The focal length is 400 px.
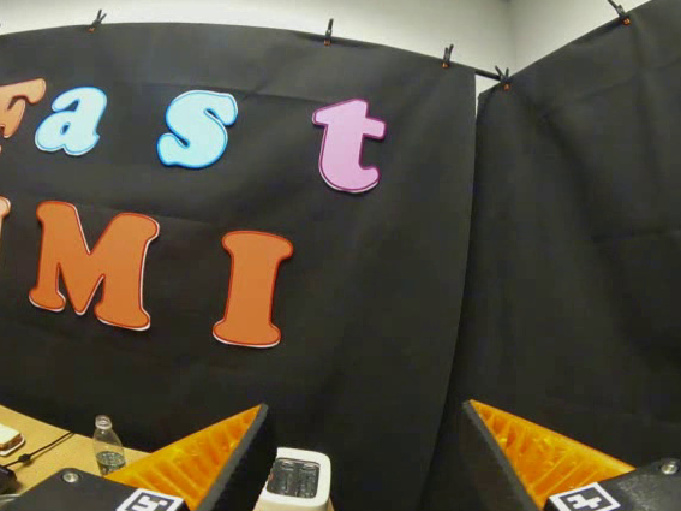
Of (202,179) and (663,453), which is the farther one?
(202,179)

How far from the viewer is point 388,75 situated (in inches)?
37.33

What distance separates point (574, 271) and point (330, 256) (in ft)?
1.715

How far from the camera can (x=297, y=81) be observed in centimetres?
91.0

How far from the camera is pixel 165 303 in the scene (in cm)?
83.1

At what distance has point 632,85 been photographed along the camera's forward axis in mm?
541

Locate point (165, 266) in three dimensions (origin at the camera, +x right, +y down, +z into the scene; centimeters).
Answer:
(-39.4, 2.4, 82.8)

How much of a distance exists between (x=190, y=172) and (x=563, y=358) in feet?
2.937

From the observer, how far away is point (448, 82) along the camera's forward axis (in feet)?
3.199

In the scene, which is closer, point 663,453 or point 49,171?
point 663,453

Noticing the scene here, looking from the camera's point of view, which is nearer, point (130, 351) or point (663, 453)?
point (663, 453)

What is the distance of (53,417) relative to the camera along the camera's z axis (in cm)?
77.5

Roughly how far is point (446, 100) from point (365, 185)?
376 mm

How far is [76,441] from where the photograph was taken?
0.749 metres

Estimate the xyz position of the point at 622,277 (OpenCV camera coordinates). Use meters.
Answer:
(0.467, 0.036, 0.535)

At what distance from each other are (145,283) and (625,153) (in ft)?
3.378

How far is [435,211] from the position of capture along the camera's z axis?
901 mm

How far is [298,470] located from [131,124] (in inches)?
37.90

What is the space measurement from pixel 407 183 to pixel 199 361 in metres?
0.684

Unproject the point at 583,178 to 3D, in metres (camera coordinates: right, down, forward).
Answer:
(0.474, -0.177, 0.660)

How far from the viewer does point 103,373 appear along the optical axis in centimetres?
80.5
